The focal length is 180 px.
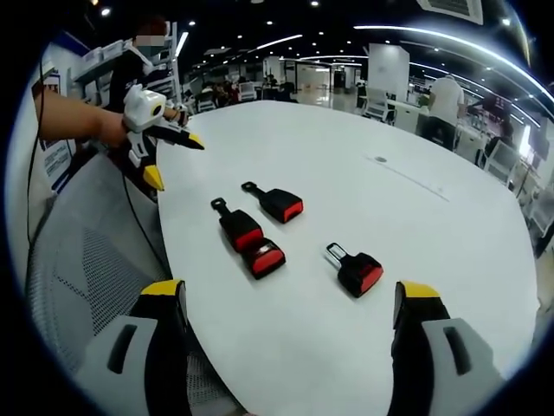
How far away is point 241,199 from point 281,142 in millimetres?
371

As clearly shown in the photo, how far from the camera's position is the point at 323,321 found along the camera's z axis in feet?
0.621

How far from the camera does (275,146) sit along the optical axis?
0.640 meters

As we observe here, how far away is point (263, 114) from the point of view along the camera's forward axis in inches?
42.46

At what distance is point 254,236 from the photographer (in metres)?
0.273

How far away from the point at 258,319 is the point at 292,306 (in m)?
0.046

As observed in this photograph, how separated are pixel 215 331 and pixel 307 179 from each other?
385 mm

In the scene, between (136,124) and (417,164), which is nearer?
(136,124)

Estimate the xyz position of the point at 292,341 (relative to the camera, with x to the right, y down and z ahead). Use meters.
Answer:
(0.012, 0.155, 0.172)

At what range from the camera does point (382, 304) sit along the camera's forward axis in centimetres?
19.7

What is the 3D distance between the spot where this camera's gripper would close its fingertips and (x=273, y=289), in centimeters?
11.6

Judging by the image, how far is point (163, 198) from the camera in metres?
0.407

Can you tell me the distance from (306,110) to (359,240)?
1.113m

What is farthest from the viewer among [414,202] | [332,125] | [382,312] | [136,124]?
[332,125]

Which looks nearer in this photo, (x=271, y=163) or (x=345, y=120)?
(x=271, y=163)

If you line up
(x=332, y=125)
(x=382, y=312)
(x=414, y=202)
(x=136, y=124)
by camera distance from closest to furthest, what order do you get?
(x=382, y=312)
(x=136, y=124)
(x=414, y=202)
(x=332, y=125)

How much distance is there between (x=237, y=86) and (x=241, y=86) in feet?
0.283

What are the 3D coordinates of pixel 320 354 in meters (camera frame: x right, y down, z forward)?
(0.044, 0.166, 0.156)

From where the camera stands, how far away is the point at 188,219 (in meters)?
0.345

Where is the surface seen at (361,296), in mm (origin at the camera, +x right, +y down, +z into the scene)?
(107, 120, 211)

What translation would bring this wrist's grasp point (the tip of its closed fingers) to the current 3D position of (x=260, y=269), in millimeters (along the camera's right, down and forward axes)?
(-32, 20, 108)

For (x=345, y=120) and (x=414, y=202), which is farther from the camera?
(x=345, y=120)

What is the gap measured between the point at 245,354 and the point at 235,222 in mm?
199

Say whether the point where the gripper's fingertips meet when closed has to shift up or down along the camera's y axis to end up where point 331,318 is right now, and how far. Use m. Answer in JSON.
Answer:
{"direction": "down", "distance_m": 0.076}

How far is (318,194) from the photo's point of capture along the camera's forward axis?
0.404 meters

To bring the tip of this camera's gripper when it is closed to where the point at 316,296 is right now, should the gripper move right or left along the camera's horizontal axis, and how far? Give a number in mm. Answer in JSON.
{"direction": "right", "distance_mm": 41}

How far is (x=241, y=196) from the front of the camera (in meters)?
0.405
